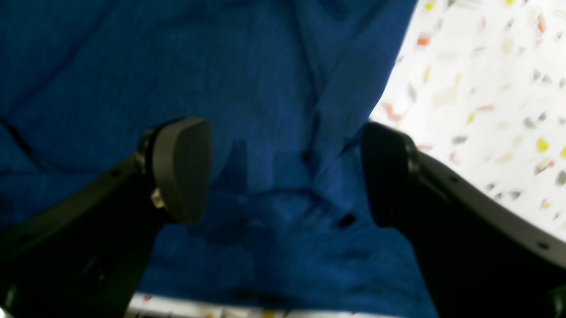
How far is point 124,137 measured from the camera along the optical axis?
217 millimetres

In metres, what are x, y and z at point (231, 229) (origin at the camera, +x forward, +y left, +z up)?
(0.225, 0.048, -0.066)

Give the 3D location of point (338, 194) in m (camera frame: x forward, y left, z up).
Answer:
(0.200, -0.045, -0.029)

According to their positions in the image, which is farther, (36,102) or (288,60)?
(36,102)

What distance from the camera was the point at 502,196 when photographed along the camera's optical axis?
196 mm

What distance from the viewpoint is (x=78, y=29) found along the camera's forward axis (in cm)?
19.9

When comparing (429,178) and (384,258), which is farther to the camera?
(384,258)

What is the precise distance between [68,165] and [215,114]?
6.19 inches

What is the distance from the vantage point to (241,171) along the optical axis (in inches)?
8.30

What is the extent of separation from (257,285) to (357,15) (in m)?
0.25

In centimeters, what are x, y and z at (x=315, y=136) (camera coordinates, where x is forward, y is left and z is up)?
(19.6, -2.6, 1.8)

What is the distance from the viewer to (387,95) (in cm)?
18.9

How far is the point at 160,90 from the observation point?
20.4 centimetres

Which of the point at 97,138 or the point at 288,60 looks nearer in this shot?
the point at 288,60

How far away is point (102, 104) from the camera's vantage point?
212mm

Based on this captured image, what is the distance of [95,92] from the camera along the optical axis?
21.0 cm

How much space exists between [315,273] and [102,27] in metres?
0.28

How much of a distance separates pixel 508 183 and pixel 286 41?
211 mm

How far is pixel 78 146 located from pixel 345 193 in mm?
246

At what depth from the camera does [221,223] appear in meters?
0.22

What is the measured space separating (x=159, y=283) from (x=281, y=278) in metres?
0.13

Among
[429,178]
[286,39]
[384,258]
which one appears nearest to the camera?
[429,178]

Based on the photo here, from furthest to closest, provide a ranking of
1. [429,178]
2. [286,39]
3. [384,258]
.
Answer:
[384,258], [286,39], [429,178]
